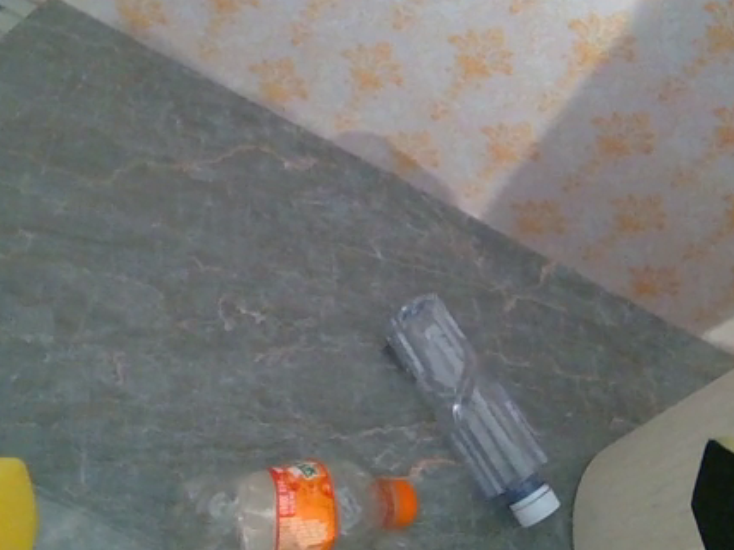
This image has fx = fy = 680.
Looking down the gripper's axis, the fingertips are behind the white cap located at x=539, y=506 by twenty-seven centimetres.
The alignment correction needed for the white cap located at x=539, y=506 in the end effector's frame is thirteen centimetres to the right and thirty-one centimetres down.
To grasp the orange-cap bottle located at x=306, y=511, the jaws have to slide left.
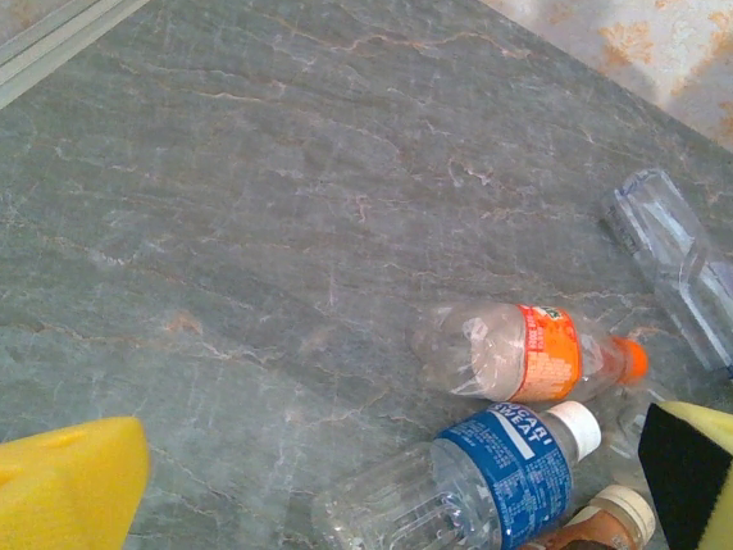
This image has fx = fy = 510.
Looking down the gripper's axis, the fingertips are behind the blue-labelled bottle located at x=485, y=486 by nine centimetres.
The alignment correction needed for the blue-labelled bottle located at x=485, y=486 in the end effector's frame is four centimetres to the right and thirteen centimetres down.
